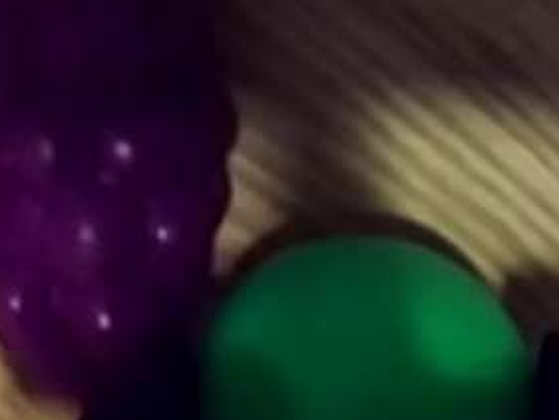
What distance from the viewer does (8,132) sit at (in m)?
0.129

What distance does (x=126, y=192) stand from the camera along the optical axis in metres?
0.131

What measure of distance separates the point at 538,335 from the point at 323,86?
72 millimetres

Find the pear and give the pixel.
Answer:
(367, 399)

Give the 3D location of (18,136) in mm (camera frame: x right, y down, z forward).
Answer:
(-46, -13, 129)

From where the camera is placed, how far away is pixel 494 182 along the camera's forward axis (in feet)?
0.511

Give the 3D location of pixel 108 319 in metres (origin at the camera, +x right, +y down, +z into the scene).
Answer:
(-0.031, 0.020, 0.135)

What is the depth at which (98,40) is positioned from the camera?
0.412 feet

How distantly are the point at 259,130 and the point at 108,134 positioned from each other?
44mm

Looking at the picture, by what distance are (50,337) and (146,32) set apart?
5.8 cm

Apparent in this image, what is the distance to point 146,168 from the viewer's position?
0.131m

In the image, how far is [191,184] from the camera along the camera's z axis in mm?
135

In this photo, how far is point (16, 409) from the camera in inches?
8.18

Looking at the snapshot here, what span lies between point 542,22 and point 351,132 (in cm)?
4.6

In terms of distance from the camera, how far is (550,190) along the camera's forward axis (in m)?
0.153

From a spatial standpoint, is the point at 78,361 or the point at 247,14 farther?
the point at 247,14

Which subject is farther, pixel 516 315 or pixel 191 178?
pixel 516 315
